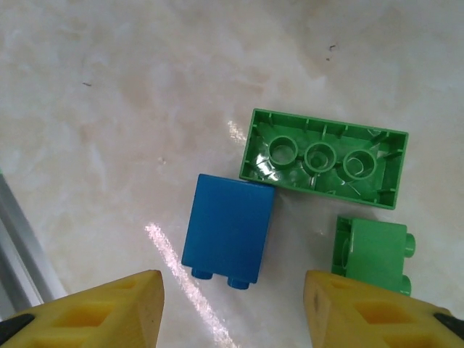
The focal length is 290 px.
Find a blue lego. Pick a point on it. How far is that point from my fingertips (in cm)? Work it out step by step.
Where the fingertips would meet: at (234, 284), depth ≈ 9.3 cm
Blue lego: at (230, 209), depth ≈ 11.4 cm
Ahead = object depth − fingertip depth = 11.4 − 9.3 = 2.1 cm
Right of the fingertips ≈ -0.1 cm
Down from the fingertips ≈ -2.2 cm
Distance = √(ahead² + right² + down²) = √(2.1² + (-0.1)² + (-2.2)²) = 3.0 cm
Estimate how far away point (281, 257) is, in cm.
13.8
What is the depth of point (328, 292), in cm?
7.4
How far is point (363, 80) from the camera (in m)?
0.140
